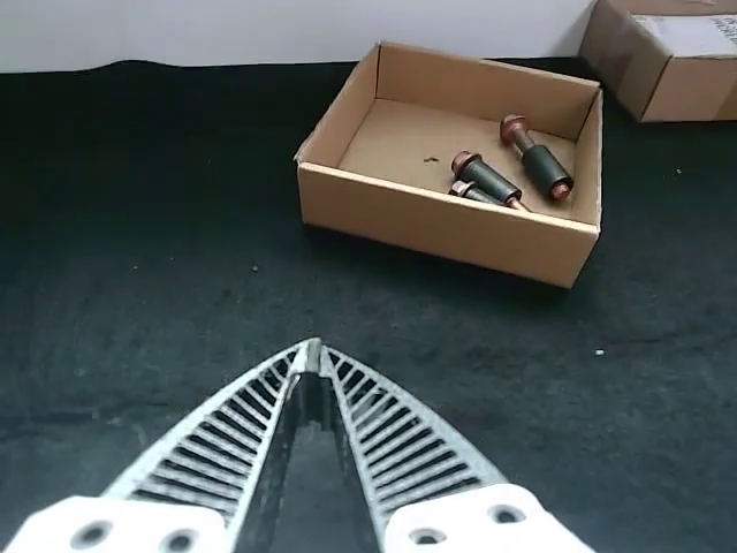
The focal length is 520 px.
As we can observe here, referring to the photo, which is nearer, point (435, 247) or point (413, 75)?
point (435, 247)

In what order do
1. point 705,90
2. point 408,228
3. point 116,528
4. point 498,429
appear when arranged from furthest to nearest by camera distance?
point 705,90 > point 408,228 > point 498,429 > point 116,528

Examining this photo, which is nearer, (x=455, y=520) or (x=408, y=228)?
(x=455, y=520)

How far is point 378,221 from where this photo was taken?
1.067 feet

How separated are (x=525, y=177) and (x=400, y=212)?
128mm

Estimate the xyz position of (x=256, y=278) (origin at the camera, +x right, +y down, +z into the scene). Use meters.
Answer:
(-0.069, 0.004, 0.322)

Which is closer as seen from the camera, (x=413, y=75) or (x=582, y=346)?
(x=582, y=346)

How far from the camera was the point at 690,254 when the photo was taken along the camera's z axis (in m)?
0.332

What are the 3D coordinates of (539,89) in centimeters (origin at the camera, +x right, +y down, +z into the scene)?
(13.8, -14.7, 42.0)

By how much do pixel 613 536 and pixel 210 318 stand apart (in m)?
0.220

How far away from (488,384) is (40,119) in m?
0.459

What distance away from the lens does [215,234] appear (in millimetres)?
360

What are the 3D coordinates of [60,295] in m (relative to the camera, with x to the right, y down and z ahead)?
(-0.185, 0.014, 0.315)

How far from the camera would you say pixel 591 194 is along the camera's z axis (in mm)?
322

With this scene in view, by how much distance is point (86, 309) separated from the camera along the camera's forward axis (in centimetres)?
30.4

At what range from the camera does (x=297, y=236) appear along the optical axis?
0.353m

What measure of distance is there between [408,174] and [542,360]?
0.180 m

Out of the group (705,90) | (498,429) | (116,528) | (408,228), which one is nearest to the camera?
(116,528)

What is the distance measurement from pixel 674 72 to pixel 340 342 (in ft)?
1.218

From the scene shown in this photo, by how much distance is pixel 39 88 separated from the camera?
1.622 feet

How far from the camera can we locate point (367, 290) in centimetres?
30.9

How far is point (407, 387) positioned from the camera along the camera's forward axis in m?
0.254

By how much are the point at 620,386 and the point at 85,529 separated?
0.800 ft
